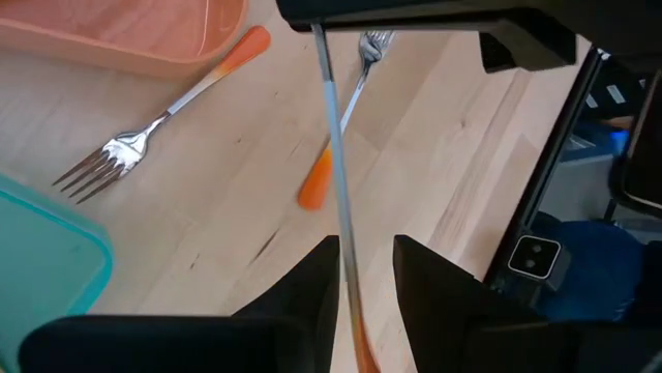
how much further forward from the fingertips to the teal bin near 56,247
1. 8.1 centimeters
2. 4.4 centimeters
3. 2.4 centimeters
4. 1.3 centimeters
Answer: 1
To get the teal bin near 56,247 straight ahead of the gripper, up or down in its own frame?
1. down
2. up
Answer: 1
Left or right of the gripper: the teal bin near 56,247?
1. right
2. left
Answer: 2
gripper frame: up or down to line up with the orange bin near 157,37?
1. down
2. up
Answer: 2
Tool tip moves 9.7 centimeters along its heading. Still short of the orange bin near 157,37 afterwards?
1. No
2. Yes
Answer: 2
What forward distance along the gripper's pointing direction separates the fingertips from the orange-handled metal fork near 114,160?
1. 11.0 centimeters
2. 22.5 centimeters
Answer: 1
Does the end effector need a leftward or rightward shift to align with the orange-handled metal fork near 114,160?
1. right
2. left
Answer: 2
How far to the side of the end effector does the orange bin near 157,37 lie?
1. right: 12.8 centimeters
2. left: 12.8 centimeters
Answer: 2
